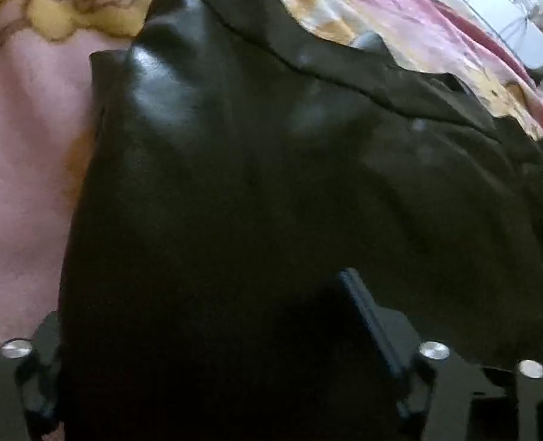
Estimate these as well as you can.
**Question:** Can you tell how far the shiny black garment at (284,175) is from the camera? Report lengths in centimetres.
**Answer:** 12.5 centimetres.

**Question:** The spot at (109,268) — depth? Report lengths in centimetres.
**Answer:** 8.3 centimetres.

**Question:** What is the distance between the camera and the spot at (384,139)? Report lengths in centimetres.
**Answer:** 16.1 centimetres.

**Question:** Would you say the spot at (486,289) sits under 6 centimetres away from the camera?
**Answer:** No.

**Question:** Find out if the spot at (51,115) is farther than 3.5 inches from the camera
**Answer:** Yes.

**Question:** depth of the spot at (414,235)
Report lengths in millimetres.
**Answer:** 143 millimetres.

